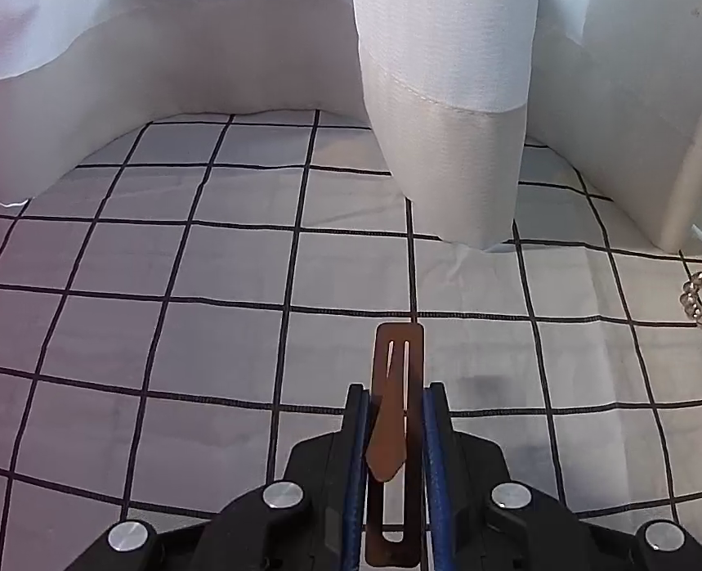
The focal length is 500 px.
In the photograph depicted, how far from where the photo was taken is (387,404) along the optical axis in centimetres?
12.4

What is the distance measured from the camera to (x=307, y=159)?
234 millimetres

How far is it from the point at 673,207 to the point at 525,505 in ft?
0.57

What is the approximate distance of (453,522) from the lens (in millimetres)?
76

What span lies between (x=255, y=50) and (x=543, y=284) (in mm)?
178

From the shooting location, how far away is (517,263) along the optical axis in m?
0.20

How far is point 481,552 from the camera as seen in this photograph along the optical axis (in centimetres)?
7.0

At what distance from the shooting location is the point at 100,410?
15.5 centimetres

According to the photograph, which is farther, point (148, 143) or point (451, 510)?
point (148, 143)

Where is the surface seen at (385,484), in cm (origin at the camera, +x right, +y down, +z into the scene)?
(0.8, 4.8, 11.3)

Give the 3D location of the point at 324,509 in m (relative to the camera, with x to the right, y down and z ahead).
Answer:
(-0.005, 0.039, 0.082)

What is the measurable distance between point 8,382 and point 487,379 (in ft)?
0.59

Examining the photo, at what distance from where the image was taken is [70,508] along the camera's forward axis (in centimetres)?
13.4

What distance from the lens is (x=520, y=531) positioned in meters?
0.07

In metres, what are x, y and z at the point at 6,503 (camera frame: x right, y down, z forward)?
(-0.120, 0.074, 0.130)

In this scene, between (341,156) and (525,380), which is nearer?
(525,380)

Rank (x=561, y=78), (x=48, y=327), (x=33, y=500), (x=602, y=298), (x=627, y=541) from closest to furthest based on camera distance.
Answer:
(x=627, y=541) → (x=33, y=500) → (x=48, y=327) → (x=602, y=298) → (x=561, y=78)

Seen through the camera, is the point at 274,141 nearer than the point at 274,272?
No

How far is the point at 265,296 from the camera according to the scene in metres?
0.19

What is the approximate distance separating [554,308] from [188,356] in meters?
0.14

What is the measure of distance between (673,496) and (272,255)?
0.18m

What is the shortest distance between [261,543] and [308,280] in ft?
0.42

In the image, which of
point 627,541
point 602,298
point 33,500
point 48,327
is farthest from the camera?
point 602,298
